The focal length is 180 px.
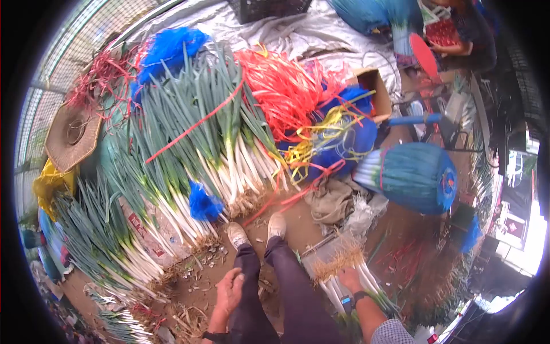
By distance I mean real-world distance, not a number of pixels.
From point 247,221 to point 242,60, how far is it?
2.852 feet

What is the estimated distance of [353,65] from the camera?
93.3 cm

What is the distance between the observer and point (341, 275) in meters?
0.588

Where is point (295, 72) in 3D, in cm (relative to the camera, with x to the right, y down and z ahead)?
(5.9, -50.7, 73.9)

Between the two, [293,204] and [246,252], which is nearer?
[246,252]

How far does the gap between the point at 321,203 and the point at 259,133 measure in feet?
1.654

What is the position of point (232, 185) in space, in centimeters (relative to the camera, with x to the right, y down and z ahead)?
(-24.6, 3.6, 82.8)

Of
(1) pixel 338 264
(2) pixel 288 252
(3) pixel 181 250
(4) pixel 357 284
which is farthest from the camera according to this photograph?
(3) pixel 181 250

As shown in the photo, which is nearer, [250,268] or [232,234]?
[250,268]

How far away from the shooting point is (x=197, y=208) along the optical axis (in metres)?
0.820

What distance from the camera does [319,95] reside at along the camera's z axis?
29.41 inches

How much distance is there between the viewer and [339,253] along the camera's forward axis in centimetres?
71.5

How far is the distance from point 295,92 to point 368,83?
0.438 meters

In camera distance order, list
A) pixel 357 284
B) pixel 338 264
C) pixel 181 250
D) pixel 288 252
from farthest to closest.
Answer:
pixel 181 250, pixel 288 252, pixel 338 264, pixel 357 284

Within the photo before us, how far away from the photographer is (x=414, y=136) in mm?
987

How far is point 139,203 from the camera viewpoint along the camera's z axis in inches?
30.18

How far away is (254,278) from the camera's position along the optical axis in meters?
0.684

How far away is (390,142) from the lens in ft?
3.296

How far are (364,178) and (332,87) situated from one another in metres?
0.504

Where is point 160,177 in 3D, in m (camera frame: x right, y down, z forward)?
(-0.610, -0.003, 0.727)

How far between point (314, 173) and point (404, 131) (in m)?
0.720

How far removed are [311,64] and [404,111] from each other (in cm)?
70.3
